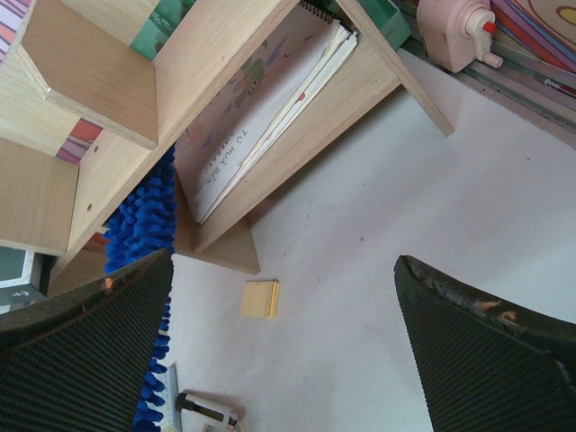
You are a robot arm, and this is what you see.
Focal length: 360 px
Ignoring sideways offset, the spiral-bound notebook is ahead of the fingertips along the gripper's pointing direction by 0.288 m.
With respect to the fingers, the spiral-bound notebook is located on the left.
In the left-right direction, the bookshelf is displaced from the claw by 0.136 m to the left.
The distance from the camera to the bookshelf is 0.331 m.
